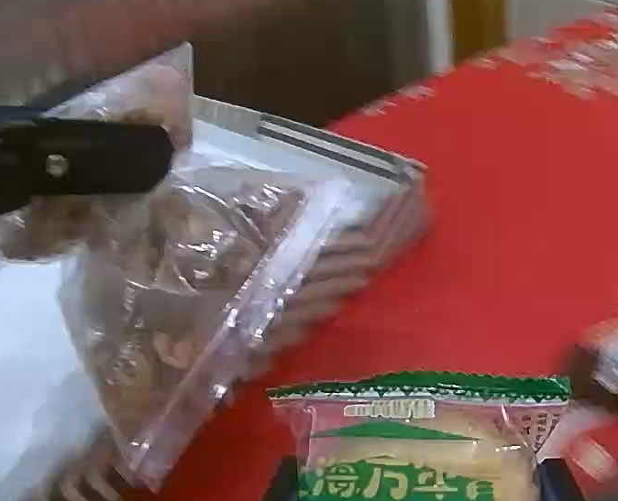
Question: What distance is the spot at <568, 500> from the camera at? Measure in centimetres.
Answer: 8.5cm

Question: What is the range offset of the spot at <417, 131> behind the spot at <418, 182>? Measure in centimetres.
Answer: 10.5cm

Question: In terms of depth, which comes first from the camera: the spot at <223, 479> or the spot at <121, 248>?
Answer: the spot at <121, 248>

Question: Quick one: depth of the spot at <95, 324>? Measure in centimetres.
Answer: 15.0cm

Question: How far away from the viewer does the spot at <572, 450> sit? Measure in centimetres.
Answer: 17.1cm

